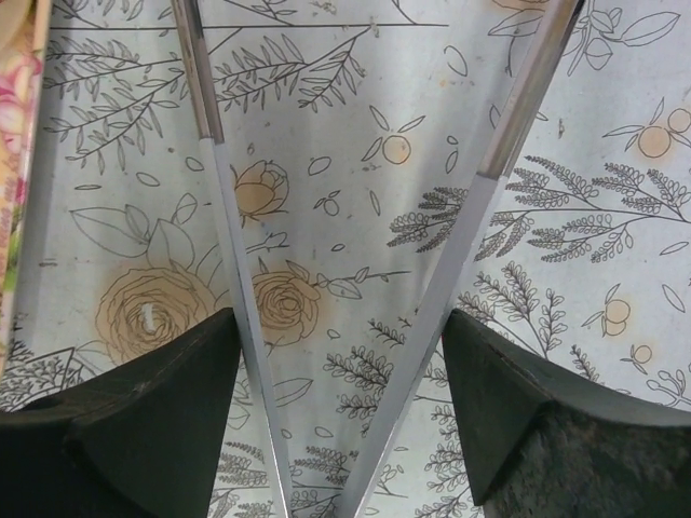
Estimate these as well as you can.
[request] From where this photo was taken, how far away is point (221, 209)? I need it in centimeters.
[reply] It's about 15.0 cm away.
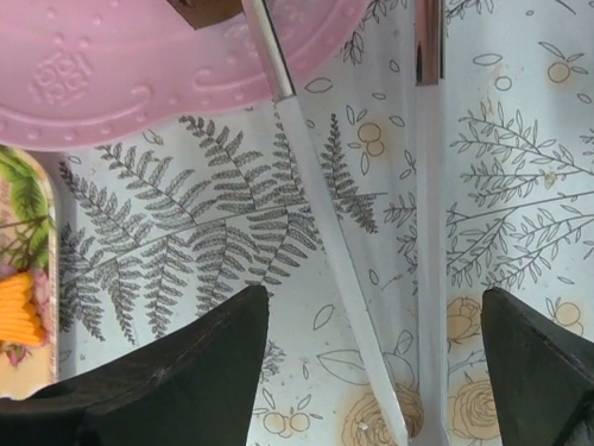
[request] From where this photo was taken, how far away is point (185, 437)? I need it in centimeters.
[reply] It's about 9.0 cm away.
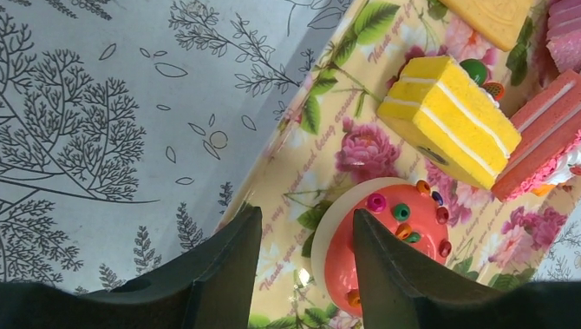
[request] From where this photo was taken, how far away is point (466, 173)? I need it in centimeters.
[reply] It's about 16.9 cm away.
